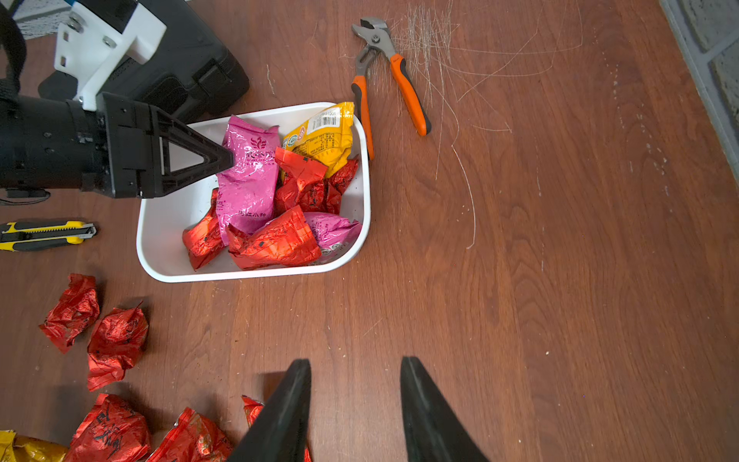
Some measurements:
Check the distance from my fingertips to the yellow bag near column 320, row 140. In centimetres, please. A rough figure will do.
20 centimetres away.

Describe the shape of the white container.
It is roughly rectangular with rounded corners.

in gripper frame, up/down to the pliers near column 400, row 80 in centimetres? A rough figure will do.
The pliers near column 400, row 80 is 10 centimetres up.

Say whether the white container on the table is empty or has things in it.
Has things in it

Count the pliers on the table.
There is one pair of pliers.

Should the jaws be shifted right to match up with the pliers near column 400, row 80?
Yes.

